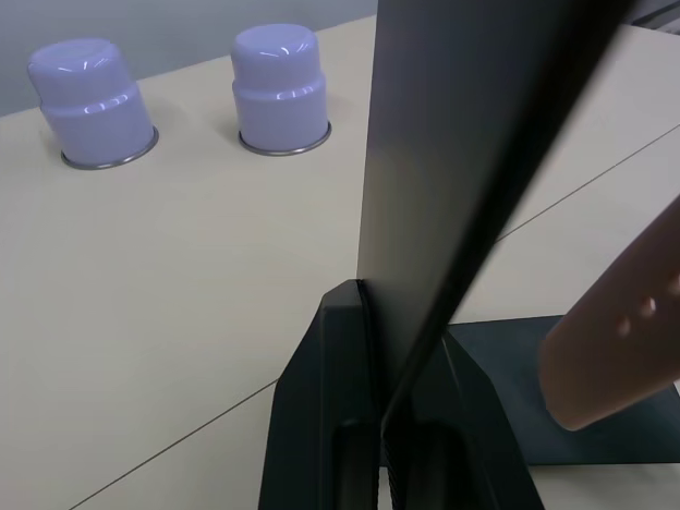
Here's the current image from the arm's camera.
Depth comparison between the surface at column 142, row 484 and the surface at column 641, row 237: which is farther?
the surface at column 142, row 484

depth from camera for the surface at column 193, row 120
about 36.6 centimeters

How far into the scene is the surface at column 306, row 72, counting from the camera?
about 29.3 centimeters

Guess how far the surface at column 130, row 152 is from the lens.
about 32.2 centimeters

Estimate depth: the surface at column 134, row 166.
about 31.8 centimeters

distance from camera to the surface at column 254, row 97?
about 30.5 centimeters

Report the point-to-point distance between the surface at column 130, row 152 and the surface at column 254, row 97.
about 10.5 centimeters

